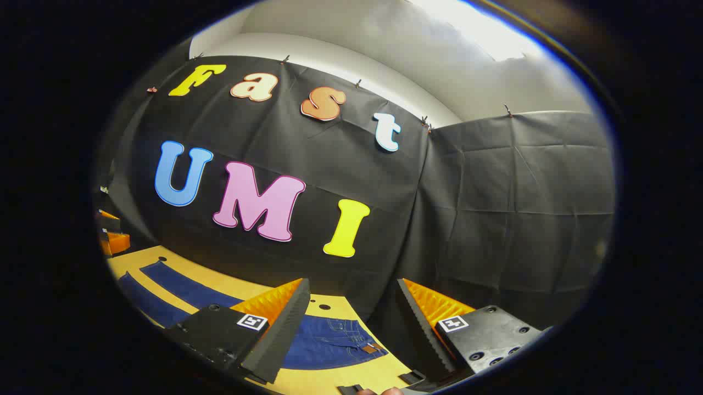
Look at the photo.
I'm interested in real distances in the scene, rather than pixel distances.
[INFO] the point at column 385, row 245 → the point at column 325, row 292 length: 42 cm
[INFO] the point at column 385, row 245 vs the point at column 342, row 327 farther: the point at column 385, row 245
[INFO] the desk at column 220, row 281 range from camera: 54 cm
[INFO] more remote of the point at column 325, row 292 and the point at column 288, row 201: the point at column 325, row 292
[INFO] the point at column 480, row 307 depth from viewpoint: 44 cm
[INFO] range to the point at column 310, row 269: 72 cm
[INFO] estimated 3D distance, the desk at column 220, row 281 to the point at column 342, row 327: 57 cm
